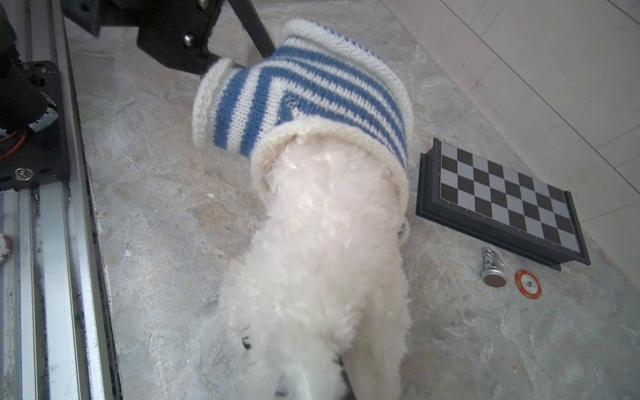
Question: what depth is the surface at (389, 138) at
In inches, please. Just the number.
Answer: 4.6

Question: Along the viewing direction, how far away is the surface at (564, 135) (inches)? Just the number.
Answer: 16.5

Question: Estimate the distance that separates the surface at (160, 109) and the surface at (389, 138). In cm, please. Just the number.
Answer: 37.7

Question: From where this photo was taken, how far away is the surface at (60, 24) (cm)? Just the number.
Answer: 38.2

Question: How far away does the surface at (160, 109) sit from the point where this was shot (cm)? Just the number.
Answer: 35.0

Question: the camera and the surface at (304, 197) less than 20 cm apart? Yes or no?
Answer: Yes.

